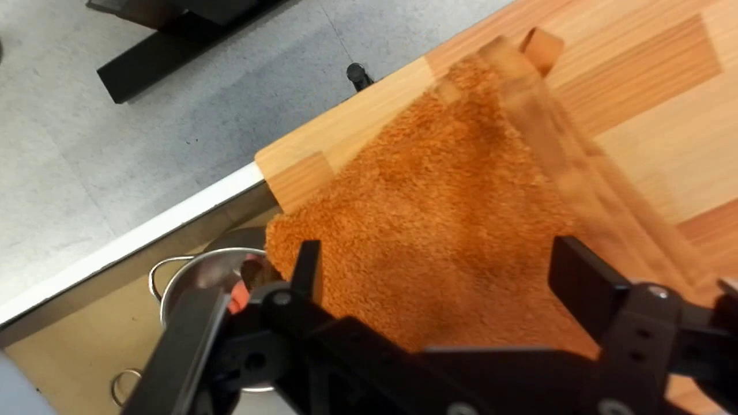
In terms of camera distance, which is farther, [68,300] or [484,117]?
[68,300]

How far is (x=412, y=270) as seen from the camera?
214mm

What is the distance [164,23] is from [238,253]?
25.27 inches

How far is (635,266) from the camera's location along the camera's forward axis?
0.661ft

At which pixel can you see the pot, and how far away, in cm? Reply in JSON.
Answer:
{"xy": [198, 279], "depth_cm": 31.1}

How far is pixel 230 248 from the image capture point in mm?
289

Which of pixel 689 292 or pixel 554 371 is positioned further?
pixel 689 292

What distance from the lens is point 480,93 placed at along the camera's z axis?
0.635 feet

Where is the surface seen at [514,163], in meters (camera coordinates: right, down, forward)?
(0.067, -0.020, 0.195)

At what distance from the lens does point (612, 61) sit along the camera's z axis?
20.3cm

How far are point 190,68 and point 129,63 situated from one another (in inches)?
4.19

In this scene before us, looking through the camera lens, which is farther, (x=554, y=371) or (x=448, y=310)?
(x=448, y=310)

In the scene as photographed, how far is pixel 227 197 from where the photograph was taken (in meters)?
0.26

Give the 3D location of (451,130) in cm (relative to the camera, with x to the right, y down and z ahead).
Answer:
(3.9, -3.6, 19.7)

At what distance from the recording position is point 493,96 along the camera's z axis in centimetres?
19.0

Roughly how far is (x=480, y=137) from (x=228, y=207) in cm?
21.2

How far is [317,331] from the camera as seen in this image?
92mm

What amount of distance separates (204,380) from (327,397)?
2.9 centimetres
